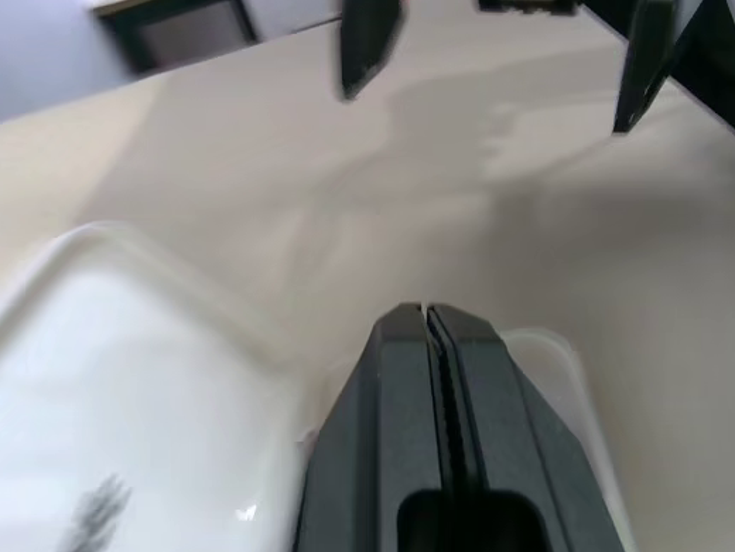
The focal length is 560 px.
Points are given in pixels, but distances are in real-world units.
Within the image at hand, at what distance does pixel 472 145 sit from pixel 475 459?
292 millimetres

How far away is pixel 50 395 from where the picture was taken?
14.3cm

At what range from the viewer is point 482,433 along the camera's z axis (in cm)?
6.3

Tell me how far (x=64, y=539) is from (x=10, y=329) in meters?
0.053

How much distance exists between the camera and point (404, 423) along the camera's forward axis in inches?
2.52

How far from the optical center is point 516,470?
2.35 inches

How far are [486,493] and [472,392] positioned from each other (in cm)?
1.3

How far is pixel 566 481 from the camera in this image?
61mm

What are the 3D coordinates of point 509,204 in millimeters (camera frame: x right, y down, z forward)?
(71, -36, 279)

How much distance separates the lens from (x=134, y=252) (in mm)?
182

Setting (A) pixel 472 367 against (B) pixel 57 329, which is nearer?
(A) pixel 472 367

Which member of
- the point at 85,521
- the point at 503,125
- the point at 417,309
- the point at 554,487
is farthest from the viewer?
the point at 503,125

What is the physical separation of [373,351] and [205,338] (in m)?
0.127

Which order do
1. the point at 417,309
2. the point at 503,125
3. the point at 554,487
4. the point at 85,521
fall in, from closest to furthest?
the point at 554,487 < the point at 417,309 < the point at 85,521 < the point at 503,125

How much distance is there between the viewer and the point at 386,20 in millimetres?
189

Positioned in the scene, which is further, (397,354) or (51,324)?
(51,324)

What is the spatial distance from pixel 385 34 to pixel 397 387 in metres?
0.156

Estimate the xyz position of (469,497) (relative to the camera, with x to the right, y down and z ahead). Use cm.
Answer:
(1.1, 2.4, 6.0)

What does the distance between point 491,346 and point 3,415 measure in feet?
0.394

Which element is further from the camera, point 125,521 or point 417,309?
point 125,521

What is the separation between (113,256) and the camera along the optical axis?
0.574 ft

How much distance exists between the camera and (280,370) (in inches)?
8.37

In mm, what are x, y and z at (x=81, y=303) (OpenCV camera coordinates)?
(-81, 8, 161)
